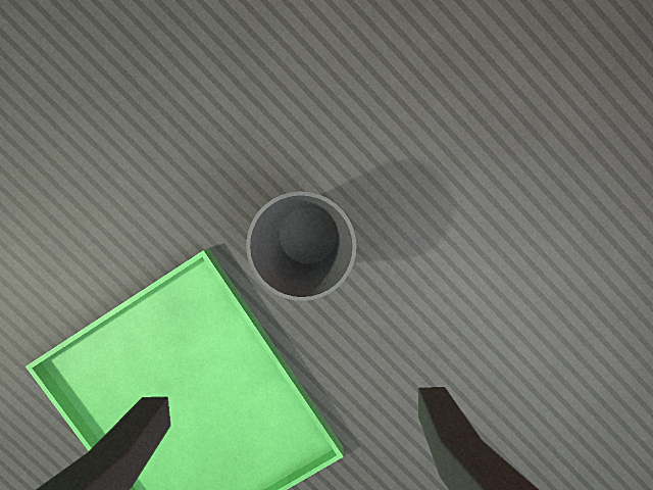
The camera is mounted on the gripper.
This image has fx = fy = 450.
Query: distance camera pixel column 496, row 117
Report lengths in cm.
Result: 41.3 centimeters
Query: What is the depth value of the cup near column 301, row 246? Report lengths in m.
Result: 0.429 meters
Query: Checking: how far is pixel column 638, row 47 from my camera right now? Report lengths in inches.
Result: 15.8 inches
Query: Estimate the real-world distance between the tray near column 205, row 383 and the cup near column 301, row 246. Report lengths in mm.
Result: 168 millimeters
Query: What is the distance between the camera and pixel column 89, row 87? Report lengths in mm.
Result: 419 millimeters
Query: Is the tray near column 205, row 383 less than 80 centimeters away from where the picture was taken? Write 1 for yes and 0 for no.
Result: 1
